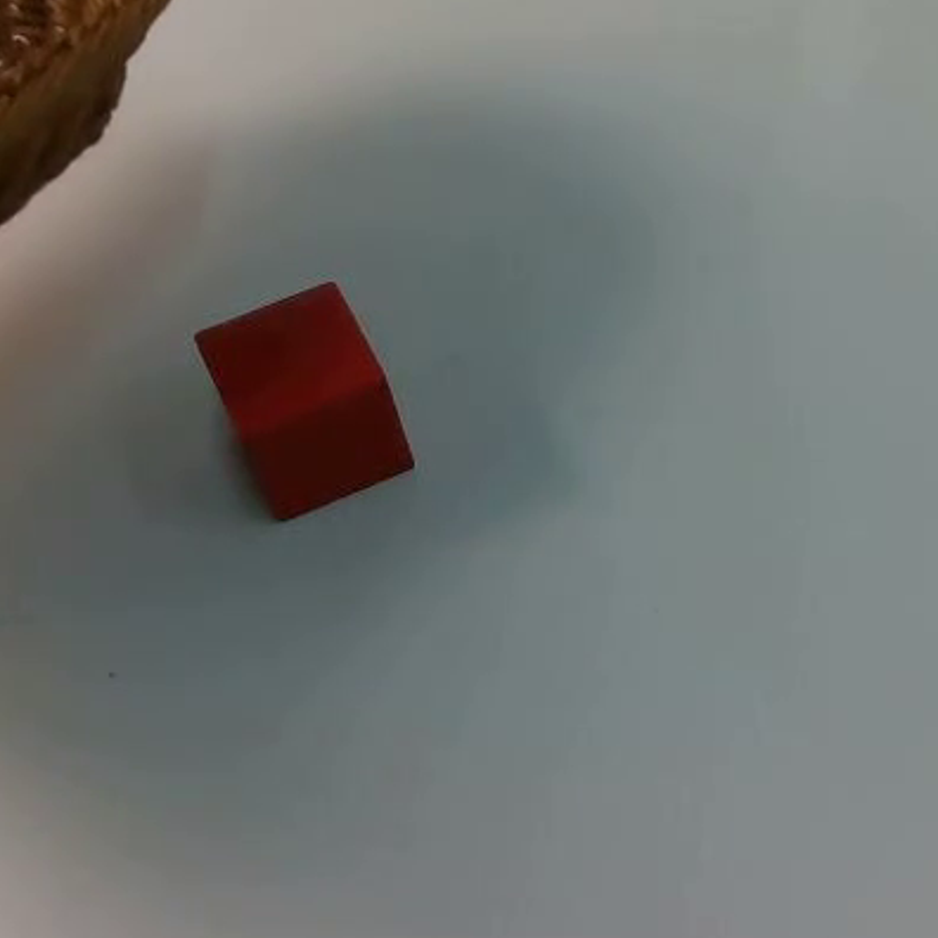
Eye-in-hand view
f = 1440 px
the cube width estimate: 4.9 cm
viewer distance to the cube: 44.7 cm
